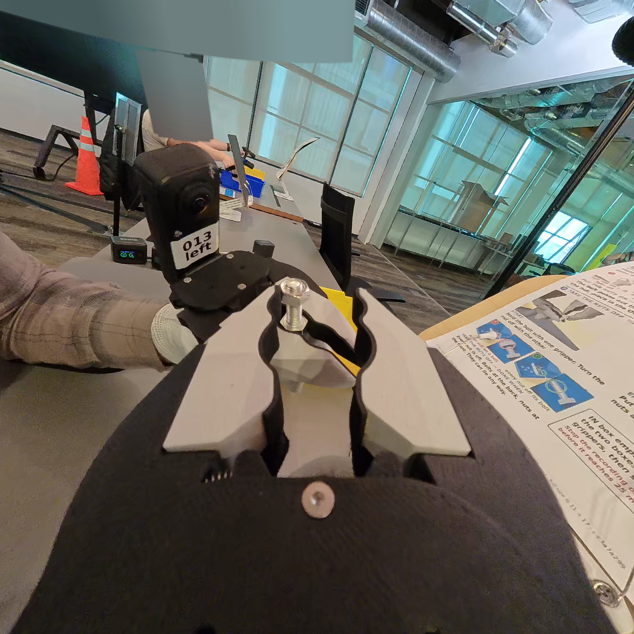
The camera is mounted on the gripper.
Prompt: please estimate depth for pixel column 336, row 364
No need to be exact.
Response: 16 centimetres.

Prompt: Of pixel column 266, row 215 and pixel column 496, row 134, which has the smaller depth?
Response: Pixel column 266, row 215.

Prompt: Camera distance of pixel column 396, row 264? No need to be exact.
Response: 472 centimetres.

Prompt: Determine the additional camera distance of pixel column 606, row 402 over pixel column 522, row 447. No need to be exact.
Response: 17 centimetres.

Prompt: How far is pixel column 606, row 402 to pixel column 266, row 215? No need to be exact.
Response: 175 centimetres.

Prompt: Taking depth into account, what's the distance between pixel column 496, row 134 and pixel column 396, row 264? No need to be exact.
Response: 314 centimetres.

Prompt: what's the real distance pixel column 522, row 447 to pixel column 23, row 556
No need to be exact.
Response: 36 centimetres.

